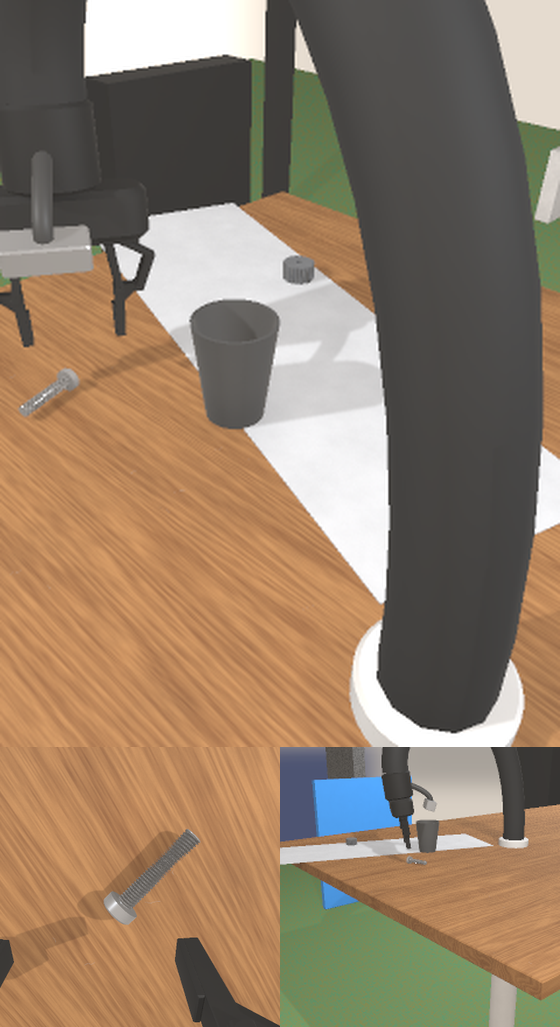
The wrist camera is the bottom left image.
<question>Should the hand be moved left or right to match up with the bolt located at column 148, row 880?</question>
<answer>Pretty sure it's right.</answer>
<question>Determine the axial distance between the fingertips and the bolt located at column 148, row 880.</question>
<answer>That'd be 36 mm.</answer>
